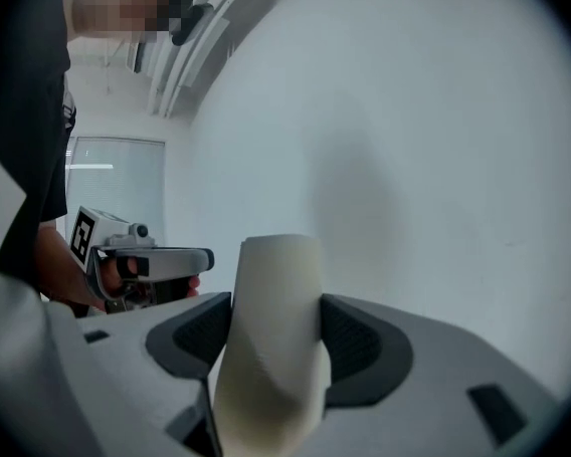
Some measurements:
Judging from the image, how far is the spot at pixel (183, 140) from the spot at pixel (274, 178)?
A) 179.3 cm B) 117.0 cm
A

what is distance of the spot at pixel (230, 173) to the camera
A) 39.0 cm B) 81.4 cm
B

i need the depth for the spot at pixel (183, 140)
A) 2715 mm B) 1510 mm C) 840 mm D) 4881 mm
B

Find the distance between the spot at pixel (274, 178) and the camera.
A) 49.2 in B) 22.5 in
B

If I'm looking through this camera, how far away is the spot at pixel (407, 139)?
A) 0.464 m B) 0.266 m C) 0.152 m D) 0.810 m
B

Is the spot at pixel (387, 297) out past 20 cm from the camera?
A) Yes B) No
A

